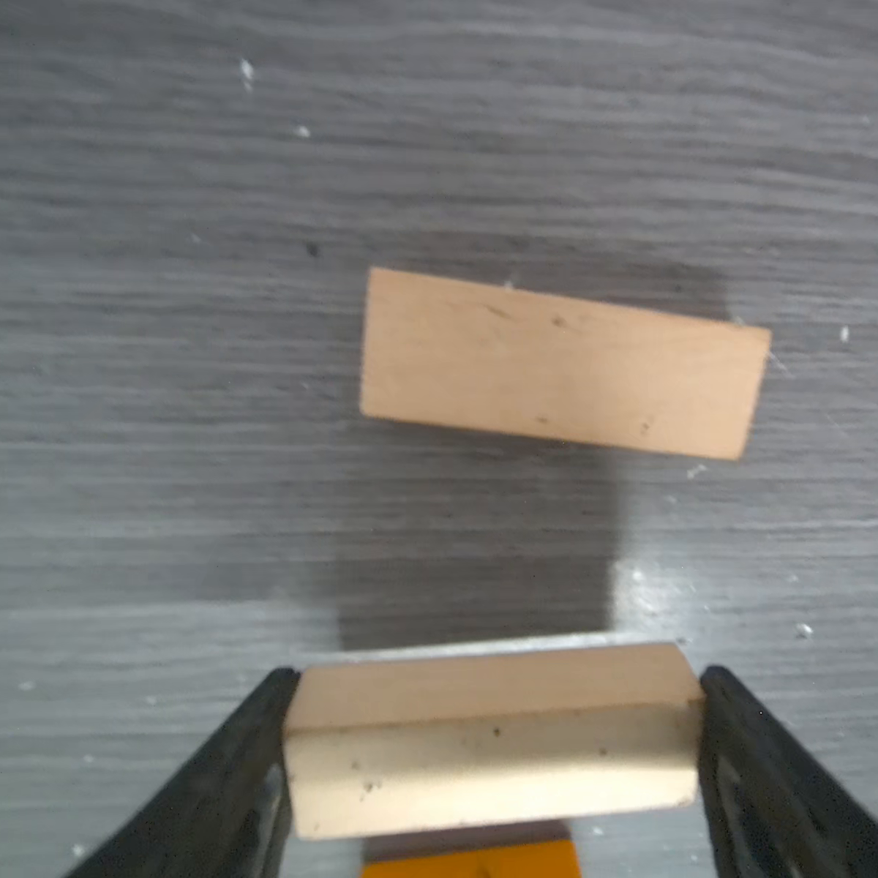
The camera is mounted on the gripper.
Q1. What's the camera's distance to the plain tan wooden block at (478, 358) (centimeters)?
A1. Roughly 8.7 cm.

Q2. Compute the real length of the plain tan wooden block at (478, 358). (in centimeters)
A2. Roughly 7.3 cm.

